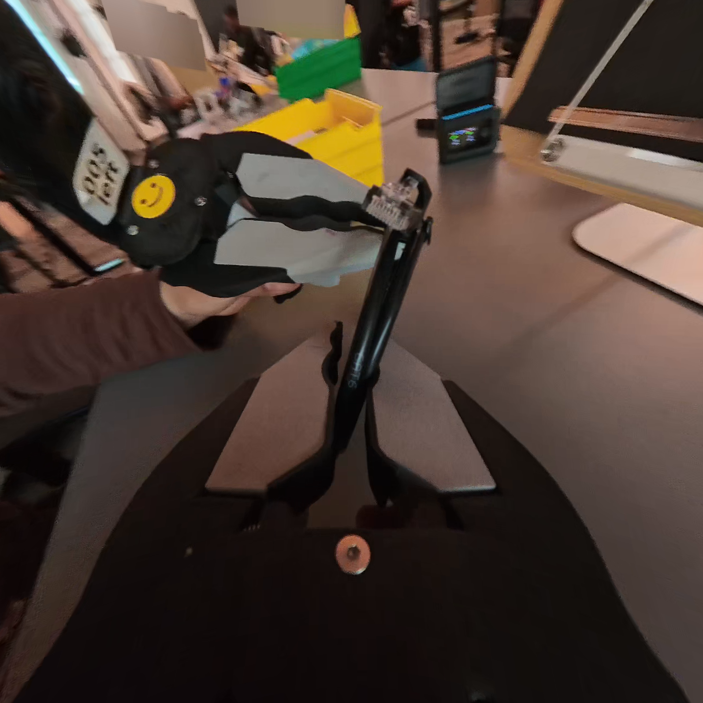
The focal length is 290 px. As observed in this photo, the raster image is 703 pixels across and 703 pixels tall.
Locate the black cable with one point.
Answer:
(376, 304)

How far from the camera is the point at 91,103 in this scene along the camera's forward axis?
453.0 centimetres

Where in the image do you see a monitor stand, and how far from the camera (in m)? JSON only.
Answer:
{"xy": [647, 247], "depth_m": 0.221}

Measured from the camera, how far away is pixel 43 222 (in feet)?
6.86

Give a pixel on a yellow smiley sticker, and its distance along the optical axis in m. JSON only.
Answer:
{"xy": [153, 196], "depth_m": 0.161}

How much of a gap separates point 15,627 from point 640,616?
41.6cm

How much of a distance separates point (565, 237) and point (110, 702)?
339 mm

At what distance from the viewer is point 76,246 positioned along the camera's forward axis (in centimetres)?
335.3

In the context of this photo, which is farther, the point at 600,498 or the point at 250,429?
the point at 600,498

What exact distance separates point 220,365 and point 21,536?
0.26 meters

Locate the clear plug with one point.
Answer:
[393, 207]

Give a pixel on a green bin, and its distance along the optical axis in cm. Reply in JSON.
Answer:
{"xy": [319, 72], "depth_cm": 94.0}

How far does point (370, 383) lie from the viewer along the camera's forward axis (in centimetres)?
9.6

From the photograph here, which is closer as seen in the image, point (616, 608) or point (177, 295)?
point (616, 608)

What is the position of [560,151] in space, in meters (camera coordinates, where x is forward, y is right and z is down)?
(0.169, 0.120, -0.115)

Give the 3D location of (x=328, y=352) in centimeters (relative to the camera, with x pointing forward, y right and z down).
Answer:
(10.8, -0.8, 0.0)

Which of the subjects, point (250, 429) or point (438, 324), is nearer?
point (250, 429)

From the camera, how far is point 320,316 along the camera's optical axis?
0.28 metres

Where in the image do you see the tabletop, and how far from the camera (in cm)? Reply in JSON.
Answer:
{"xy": [532, 342], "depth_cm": 20.2}

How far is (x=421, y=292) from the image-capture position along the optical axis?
0.860 feet

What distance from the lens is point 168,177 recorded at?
161mm

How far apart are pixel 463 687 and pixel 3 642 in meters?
0.38

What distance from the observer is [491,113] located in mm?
357
